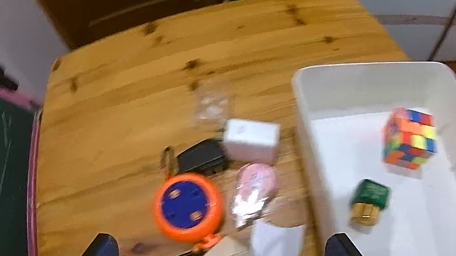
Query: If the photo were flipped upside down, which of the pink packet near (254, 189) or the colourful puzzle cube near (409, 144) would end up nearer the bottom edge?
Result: The colourful puzzle cube
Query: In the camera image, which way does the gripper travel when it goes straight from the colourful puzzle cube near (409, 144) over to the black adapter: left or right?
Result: Left
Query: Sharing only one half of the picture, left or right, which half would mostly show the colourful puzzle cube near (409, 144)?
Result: Right
